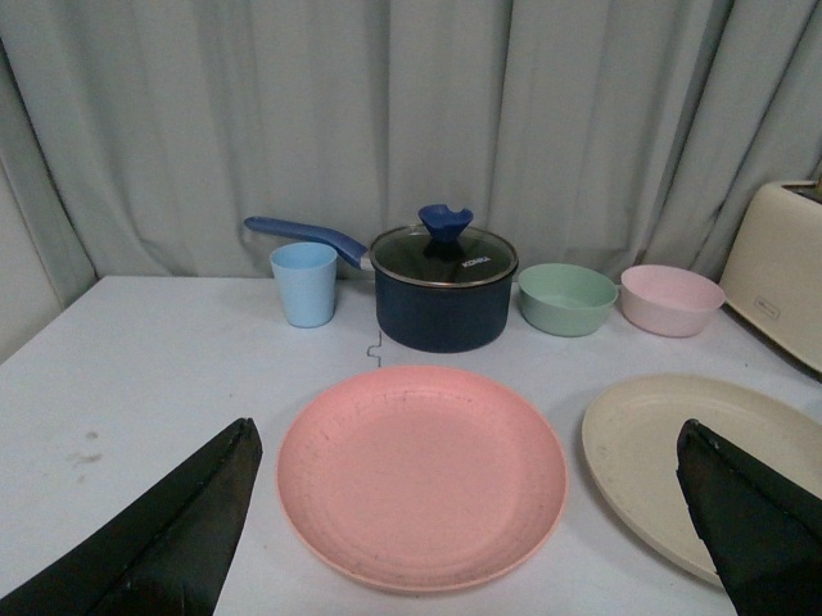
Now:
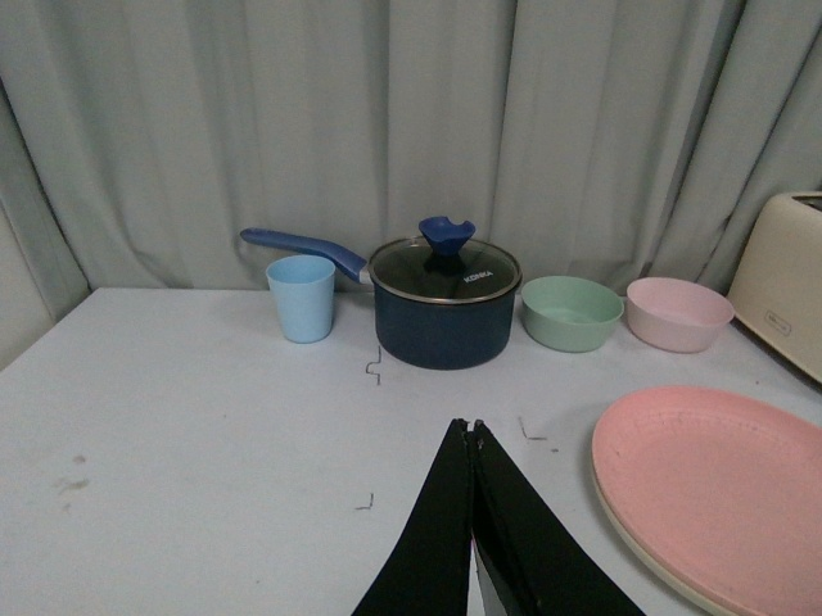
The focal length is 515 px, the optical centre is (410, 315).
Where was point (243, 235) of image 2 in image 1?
[247, 223]
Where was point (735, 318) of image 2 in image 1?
[725, 304]
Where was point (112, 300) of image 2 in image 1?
[119, 288]
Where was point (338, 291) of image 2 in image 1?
[340, 279]
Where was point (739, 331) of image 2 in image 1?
[729, 316]
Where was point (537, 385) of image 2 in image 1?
[533, 368]
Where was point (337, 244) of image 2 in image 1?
[338, 231]
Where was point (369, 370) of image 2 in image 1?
[370, 353]
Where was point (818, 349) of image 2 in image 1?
[805, 333]
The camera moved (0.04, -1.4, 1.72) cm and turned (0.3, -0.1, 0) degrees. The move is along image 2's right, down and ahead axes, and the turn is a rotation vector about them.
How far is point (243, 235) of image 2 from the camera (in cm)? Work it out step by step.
Match in image 1: (247, 223)
Lens distortion: small
Without the rotation = (247, 223) rotated by (-0.3, 0.1, 0) degrees = (248, 226)
Shift in y = 226 - 235 = -9 px, too small to triangulate
Estimated depth ≈ 62.7 cm
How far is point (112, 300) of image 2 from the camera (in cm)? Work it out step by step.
Match in image 1: (119, 288)
Lens distortion: small
Without the rotation = (119, 288) rotated by (-0.3, 0.1, 0) degrees = (120, 291)
Shift in y = 291 - 300 = -9 px, too small to triangulate
Estimated depth ≈ 67.8 cm
